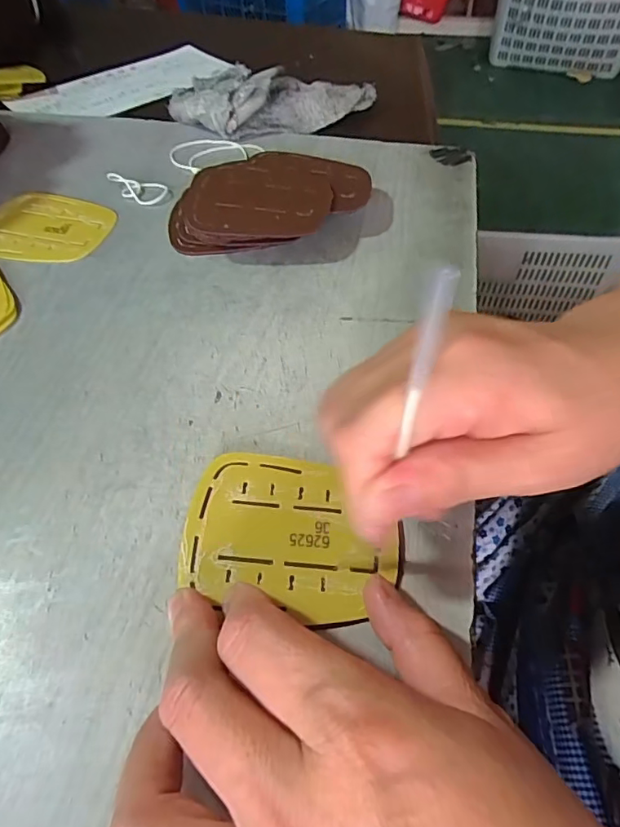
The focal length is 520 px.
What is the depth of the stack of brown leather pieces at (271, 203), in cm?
33.9
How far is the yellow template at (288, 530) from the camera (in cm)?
21.1
